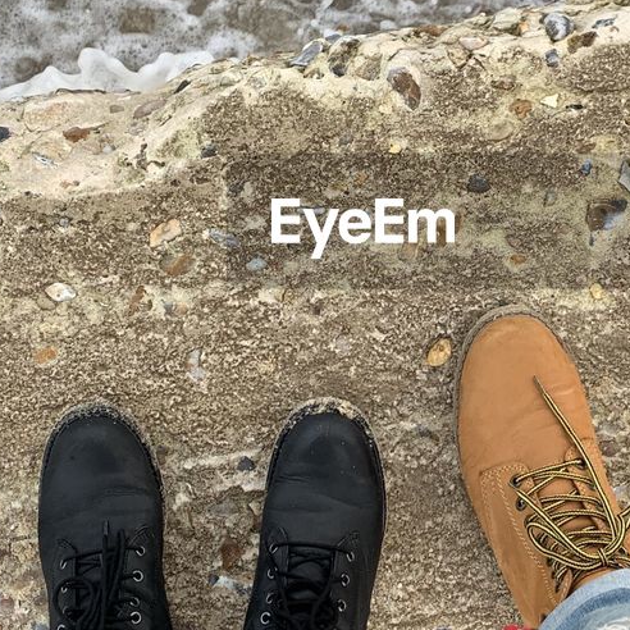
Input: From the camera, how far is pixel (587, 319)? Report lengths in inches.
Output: Maybe 37.8 inches.
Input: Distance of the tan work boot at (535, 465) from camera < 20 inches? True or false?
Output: false
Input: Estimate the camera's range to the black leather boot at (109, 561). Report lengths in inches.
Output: Looks like 36.2 inches.
